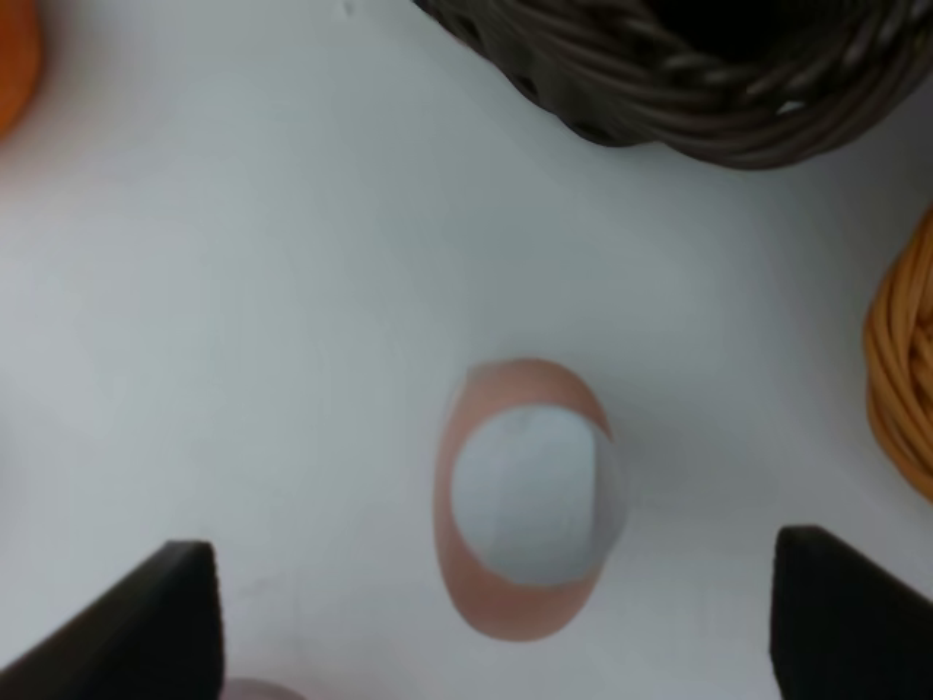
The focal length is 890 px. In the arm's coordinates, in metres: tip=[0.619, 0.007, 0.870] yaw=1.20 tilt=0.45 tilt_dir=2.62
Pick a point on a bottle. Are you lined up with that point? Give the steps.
Bottle: at (526, 505)
Spot straight below the gripper: (460, 531)
Error right in the image ~ 0.012 m
Error up in the image ~ 0.006 m
Image right, in the arm's axes = (cos(yaw), sin(yaw)) = (cos(1.20), sin(1.20)) = (0.362, 0.932)
Image up, in the arm's axes = (-sin(yaw), cos(yaw)) = (-0.932, 0.362)
Move = error right * image right + error up * image up = 0.012 * (0.362, 0.932) + 0.006 * (-0.932, 0.362) = (-0.001, 0.013) m
Goal = tip + move = (0.619, 0.007) + (-0.001, 0.013) = (0.618, 0.020) m
Distance to move = sqrt((-0.001)**2 + 0.013**2) = 0.013 m
Lined up (within 0.02 m)? 0.013 < 0.02, so yes
